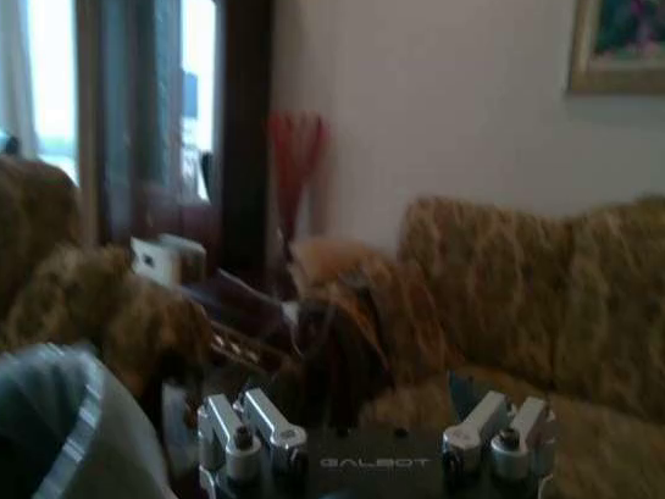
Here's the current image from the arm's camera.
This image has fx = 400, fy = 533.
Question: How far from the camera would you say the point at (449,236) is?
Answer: 6.0 ft

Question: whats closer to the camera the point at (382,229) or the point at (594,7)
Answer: the point at (594,7)

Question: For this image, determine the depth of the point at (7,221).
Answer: 4.6 ft

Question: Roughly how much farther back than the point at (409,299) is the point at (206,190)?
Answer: 3.6 ft

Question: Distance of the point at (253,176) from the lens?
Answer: 8.9 ft

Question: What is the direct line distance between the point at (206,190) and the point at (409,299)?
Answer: 5.4 ft

